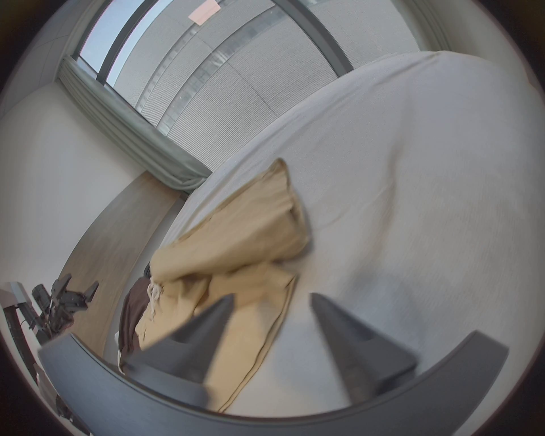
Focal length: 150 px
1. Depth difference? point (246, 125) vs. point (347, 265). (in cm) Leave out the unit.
83.8
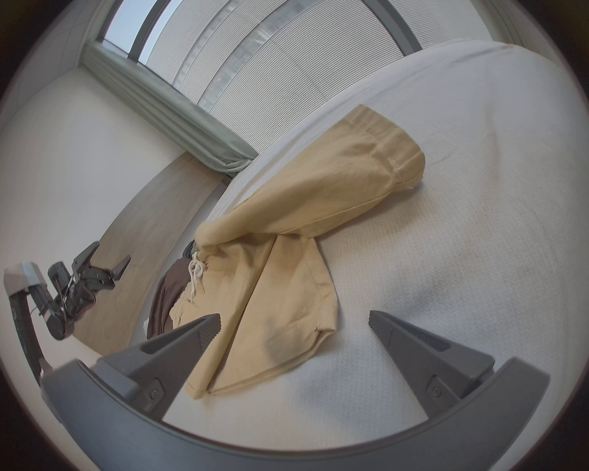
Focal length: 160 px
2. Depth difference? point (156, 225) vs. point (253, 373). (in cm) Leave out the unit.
66.3
